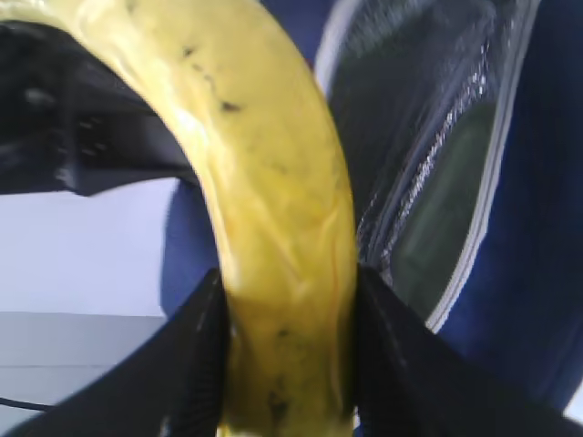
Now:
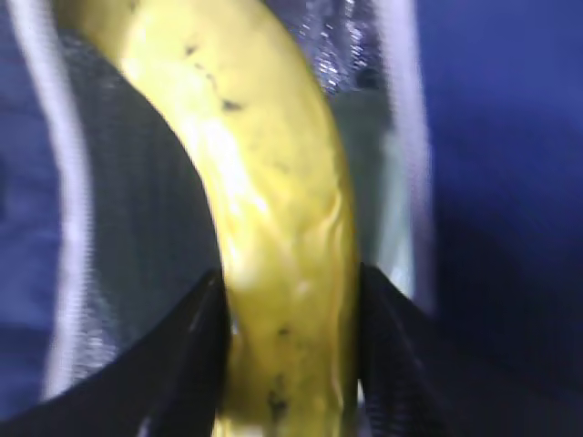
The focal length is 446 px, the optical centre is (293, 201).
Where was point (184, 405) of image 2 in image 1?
on the gripper
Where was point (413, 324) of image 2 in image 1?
on the gripper
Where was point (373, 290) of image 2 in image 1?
on the gripper
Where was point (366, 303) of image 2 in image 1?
on the gripper
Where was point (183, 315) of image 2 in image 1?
on the gripper
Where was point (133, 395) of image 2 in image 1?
on the gripper
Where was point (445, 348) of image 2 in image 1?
on the gripper
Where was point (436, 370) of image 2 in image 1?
on the gripper
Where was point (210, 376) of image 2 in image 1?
on the gripper
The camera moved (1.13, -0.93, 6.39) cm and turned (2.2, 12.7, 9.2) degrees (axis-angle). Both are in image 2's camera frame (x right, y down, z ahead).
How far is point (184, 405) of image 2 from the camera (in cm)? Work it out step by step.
In image 1: it moves with the camera, so can't triangulate
Depth ≈ 7.3 cm
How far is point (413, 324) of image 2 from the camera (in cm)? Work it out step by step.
In image 1: it moves with the camera, so can't triangulate
Depth ≈ 8.7 cm
